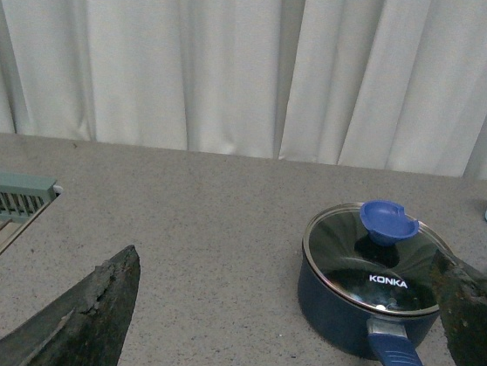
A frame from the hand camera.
[request] quick one: x, y, z of the lid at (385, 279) from the camera in cm? axes x right, y down, z forward.
[reply] 13.4, 8.3, 34.3
